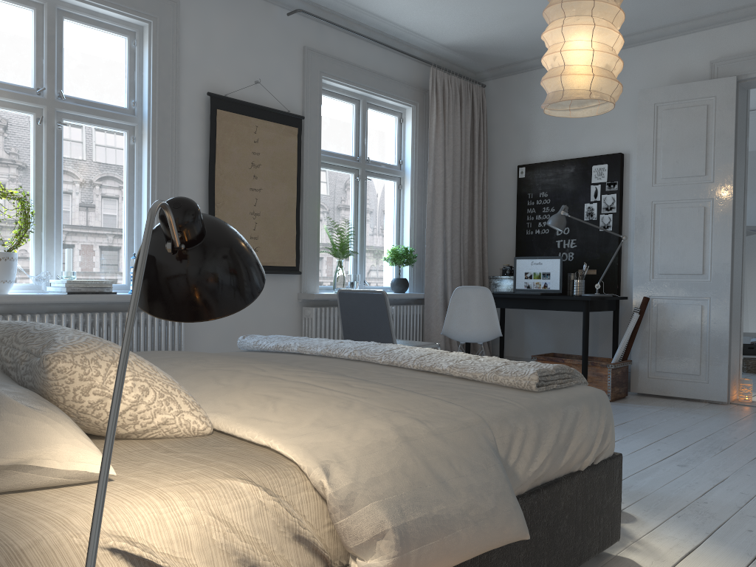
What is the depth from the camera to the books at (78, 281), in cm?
356.8
